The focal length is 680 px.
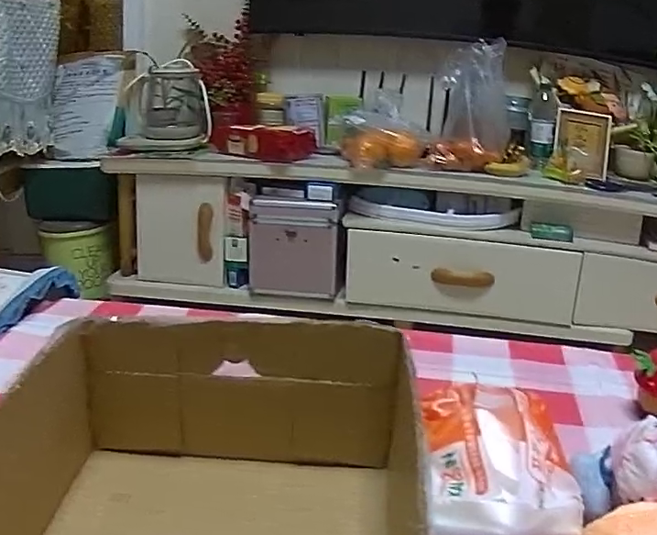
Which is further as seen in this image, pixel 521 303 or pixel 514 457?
pixel 521 303

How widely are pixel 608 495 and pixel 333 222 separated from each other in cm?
118.3

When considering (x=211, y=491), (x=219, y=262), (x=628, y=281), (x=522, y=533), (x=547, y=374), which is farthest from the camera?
(x=219, y=262)

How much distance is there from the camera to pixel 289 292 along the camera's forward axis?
5.124 feet

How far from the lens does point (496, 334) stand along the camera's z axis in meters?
1.53

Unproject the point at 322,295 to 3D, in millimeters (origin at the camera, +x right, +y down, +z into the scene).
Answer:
(-14, 63, 1550)

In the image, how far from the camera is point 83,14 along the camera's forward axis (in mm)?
1795

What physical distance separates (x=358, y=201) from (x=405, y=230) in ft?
0.45

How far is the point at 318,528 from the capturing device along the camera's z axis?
367 millimetres

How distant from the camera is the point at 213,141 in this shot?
63.68 inches

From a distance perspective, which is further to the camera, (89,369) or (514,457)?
(89,369)

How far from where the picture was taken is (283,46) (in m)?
1.70

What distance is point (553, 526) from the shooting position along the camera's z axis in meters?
0.30

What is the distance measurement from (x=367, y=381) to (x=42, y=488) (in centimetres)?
20.1

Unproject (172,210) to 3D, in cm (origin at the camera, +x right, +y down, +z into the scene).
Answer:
(-36.1, -13.9, 158.7)

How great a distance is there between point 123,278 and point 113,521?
1.38 m

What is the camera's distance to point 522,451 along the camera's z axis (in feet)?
1.10

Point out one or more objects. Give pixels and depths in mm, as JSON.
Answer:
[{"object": "cardboard box", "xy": [217, 527], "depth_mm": 364}]
